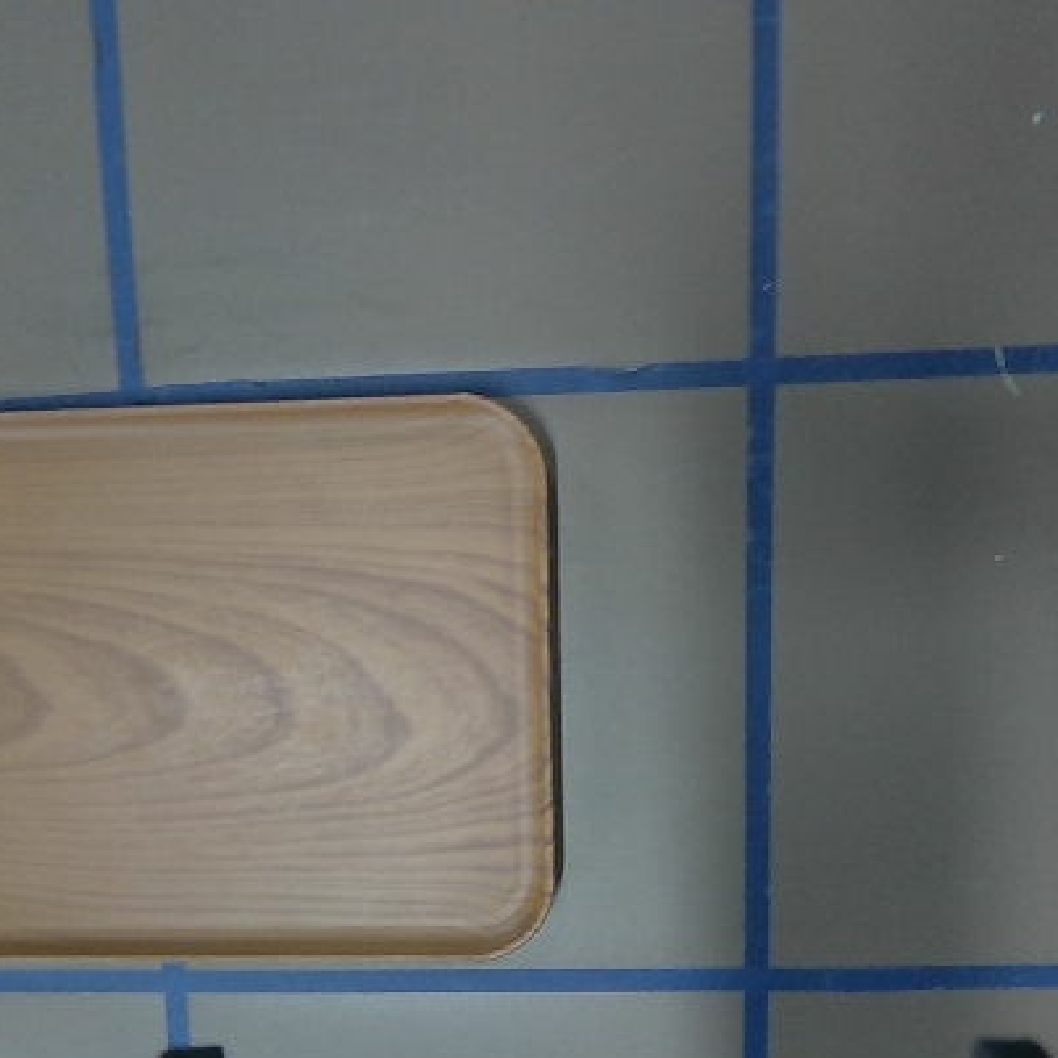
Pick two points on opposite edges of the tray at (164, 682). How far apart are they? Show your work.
Physical span ≈ 22.3 cm
Opposite edges: (159, 409), (172, 954)
Span in the image = √((172 - 159)² + (954 - 409)²) = 545 px
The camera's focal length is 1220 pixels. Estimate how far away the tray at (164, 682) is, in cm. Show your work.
Distance from the camera = focal length × physical span / span in the image = 1220 × 22.3 / 545 = 49.9 cm
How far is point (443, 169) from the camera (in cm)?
45.1
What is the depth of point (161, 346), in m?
0.47
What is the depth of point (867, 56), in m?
0.43
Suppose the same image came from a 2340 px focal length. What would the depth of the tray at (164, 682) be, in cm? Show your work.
Distance from the camera = focal length × physical span / span in the image = 2340 × 22.3 / 545 = 95.7 cm
